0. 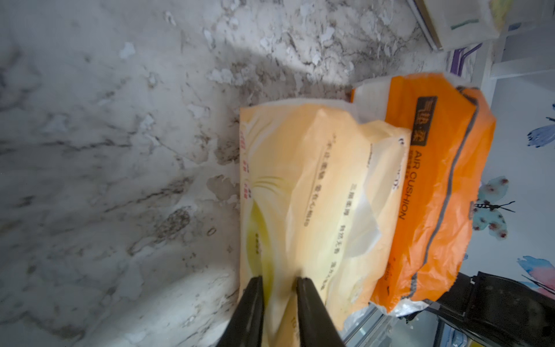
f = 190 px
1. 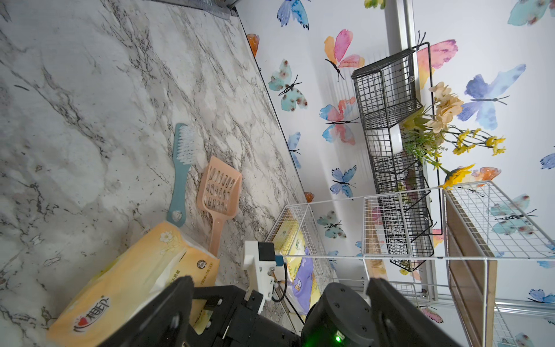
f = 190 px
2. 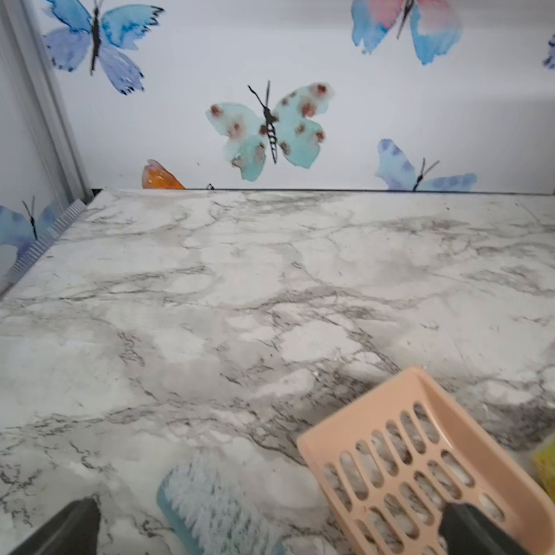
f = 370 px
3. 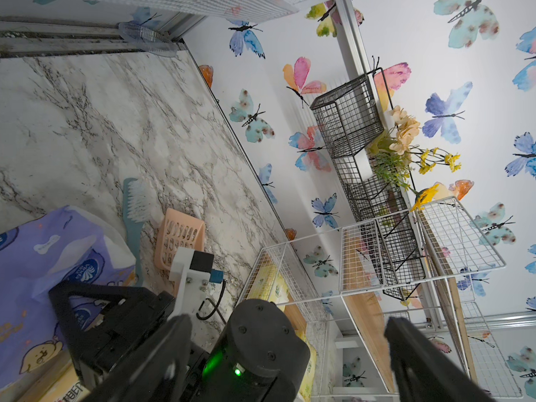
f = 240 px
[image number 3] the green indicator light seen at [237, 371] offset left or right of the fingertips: 3.3 centimeters left.
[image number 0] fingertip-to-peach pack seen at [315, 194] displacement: 1.3 centimeters right, 5.0 centimeters up and 0.1 centimeters back.
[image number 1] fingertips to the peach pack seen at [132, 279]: 17.9 centimeters.
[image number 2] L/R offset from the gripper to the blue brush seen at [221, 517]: 2.2 centimeters left.
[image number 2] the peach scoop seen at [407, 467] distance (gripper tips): 12.4 centimeters.
